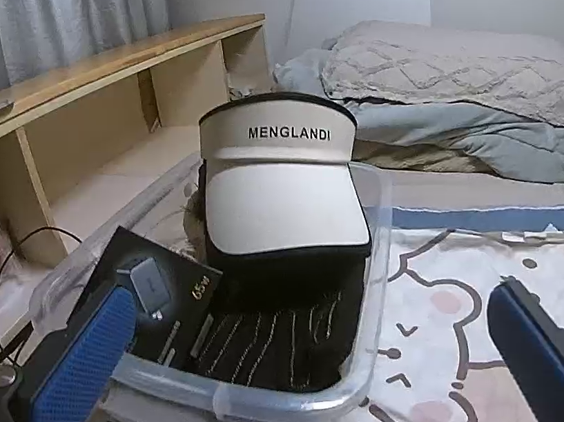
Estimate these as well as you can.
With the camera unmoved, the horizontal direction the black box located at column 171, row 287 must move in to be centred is right.
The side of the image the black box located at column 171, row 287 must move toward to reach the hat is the right.
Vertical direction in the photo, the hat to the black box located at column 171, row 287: down.
